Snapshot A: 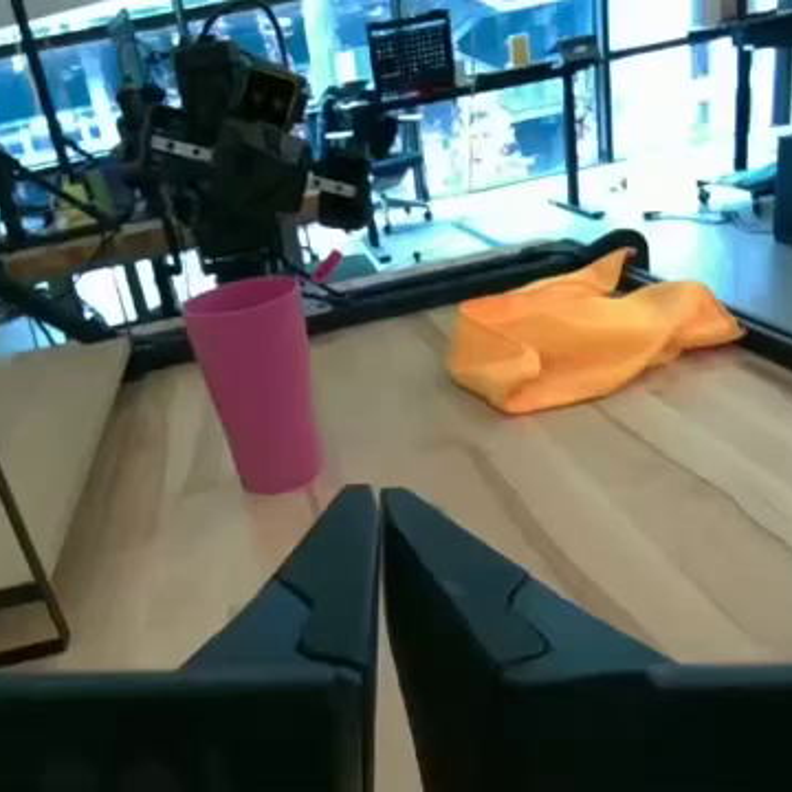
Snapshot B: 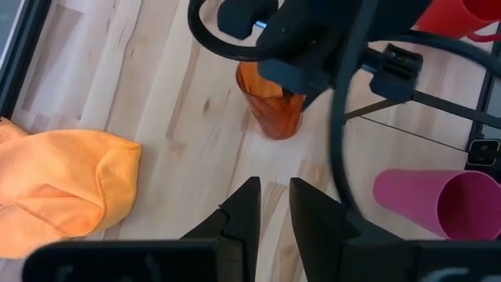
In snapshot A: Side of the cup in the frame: left.
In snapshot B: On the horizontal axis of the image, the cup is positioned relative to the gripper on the right.
